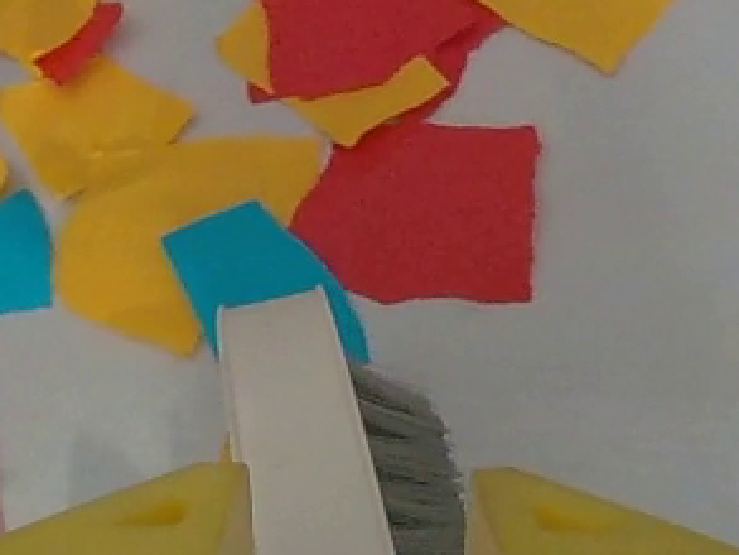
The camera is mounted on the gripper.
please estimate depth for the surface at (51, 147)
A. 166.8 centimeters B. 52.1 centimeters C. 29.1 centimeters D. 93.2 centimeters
C

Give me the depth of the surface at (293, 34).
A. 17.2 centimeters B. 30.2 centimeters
B

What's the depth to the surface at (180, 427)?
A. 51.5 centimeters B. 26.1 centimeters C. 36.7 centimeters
B

